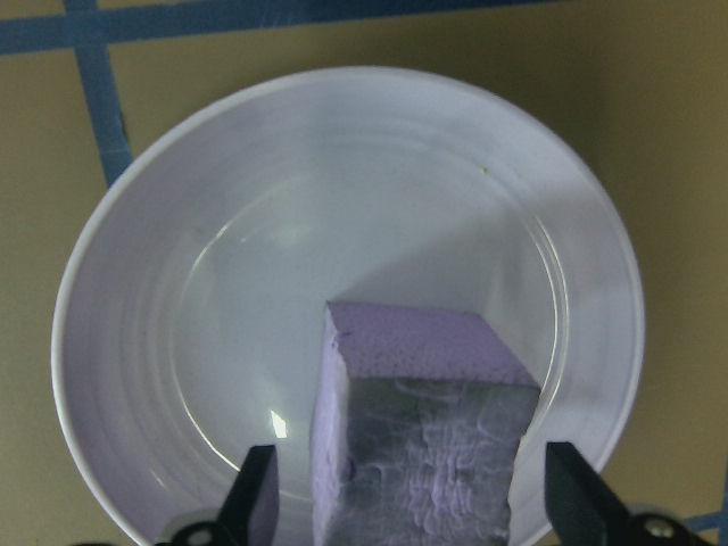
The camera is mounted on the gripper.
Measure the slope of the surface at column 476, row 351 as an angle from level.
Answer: 89 degrees
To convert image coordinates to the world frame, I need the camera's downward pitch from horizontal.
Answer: 72 degrees
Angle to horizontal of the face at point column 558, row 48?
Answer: 0 degrees
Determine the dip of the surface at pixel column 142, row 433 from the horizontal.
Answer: 33 degrees
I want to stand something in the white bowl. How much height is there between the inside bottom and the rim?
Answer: 2.4cm
